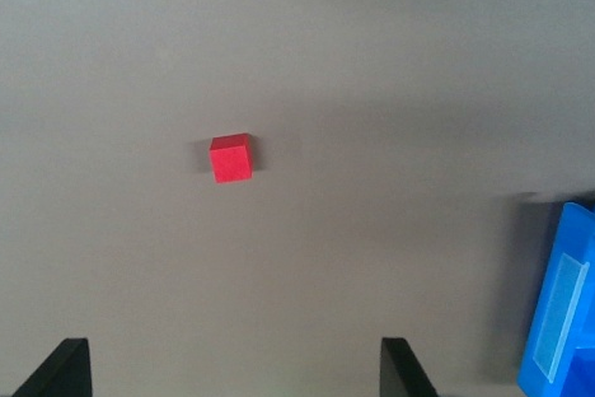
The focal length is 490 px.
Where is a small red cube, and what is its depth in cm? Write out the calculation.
Pixel: (230, 152)
Opposite edges: (228, 136), (233, 180)
Apparent span = √((233 - 228)² + (180 - 136)²) = 44 px
Physical span ≈ 4.2 cm
Distance = focal length × physical span / apparent span = 490 × 4.2 / 44 = 46.8 cm
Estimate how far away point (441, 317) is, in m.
0.572
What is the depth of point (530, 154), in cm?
48.3
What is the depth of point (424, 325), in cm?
57.8
